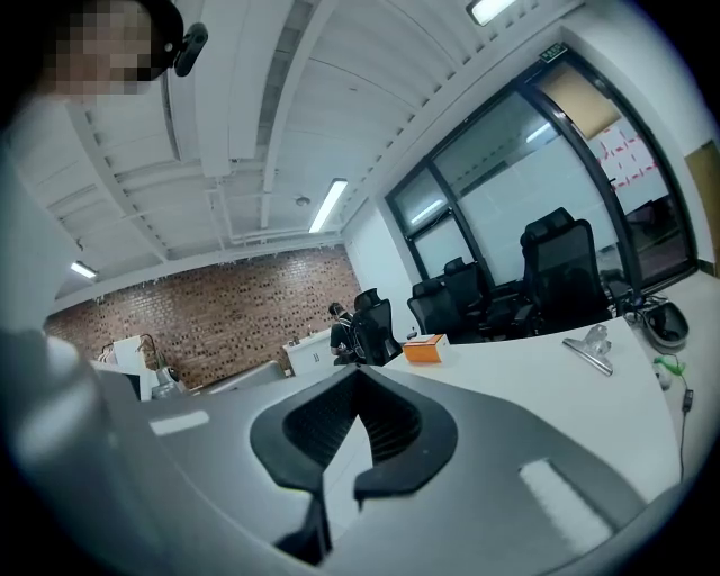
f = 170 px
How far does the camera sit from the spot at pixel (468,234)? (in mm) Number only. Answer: 1847
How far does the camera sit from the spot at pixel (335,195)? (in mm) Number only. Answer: 2017
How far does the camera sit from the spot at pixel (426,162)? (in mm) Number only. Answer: 2017
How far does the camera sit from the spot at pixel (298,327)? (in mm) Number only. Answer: 2682
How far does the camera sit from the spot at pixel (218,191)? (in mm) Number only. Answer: 1263
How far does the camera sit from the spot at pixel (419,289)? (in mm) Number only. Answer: 1797
